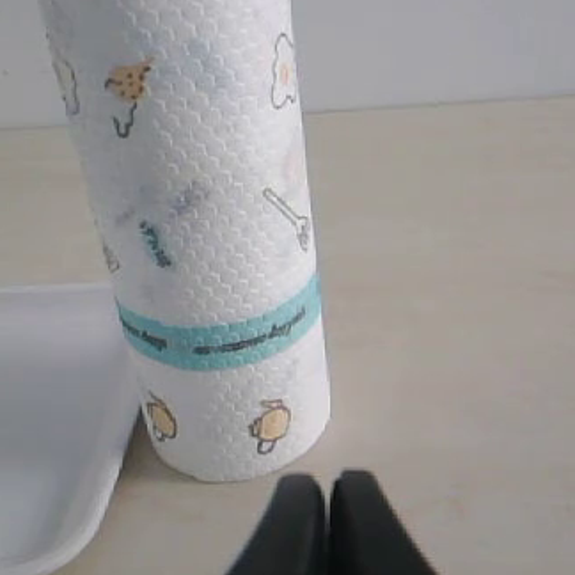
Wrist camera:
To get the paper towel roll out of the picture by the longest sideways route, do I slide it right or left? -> right
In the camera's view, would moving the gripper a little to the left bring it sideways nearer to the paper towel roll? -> yes
